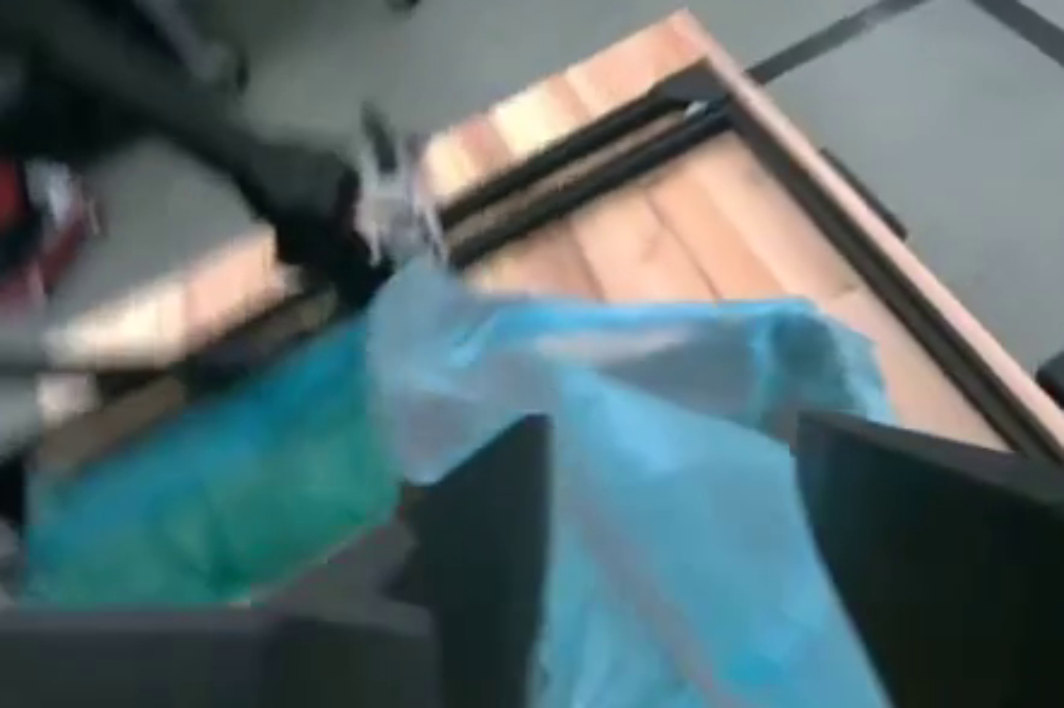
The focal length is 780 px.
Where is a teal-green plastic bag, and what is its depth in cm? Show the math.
Position in the image: (198, 518)
Endpoints: (30, 597), (367, 424)
Apparent size = √((367 − 30)² + (597 − 424)²) = 379 px
Real size ≈ 29.3 cm
Depth = focal length × real size / apparent size = 780 × 29.3 / 379 = 60.3 cm
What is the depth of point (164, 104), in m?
0.535
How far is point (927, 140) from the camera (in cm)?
160.1
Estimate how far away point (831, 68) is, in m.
1.786
